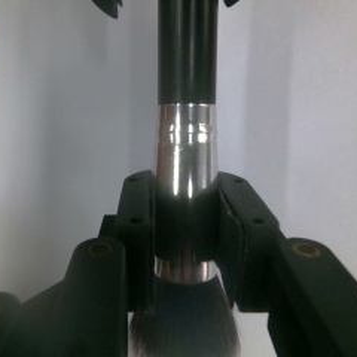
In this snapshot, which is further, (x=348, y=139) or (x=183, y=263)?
(x=348, y=139)

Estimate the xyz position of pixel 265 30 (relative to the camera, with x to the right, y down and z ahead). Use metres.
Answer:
(0.041, -0.070, 0.156)

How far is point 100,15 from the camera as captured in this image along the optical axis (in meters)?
0.156

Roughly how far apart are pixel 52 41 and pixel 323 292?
16.0 centimetres

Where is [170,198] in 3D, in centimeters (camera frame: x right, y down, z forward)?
(-0.2, 0.5, 8.0)

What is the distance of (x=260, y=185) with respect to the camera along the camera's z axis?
0.515ft

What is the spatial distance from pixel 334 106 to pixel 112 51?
0.109 meters

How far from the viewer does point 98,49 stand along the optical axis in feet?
0.514

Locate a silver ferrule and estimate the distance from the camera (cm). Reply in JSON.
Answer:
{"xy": [185, 149], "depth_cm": 7.5}

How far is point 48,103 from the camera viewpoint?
0.515ft

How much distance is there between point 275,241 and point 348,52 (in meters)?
0.124

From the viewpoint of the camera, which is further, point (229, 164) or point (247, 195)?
point (229, 164)

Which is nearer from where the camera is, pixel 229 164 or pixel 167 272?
pixel 167 272

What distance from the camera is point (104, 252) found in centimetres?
6.6

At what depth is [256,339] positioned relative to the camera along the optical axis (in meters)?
0.156

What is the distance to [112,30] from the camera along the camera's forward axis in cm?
15.6

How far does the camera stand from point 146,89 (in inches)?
6.16

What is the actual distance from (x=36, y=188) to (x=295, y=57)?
0.461 ft
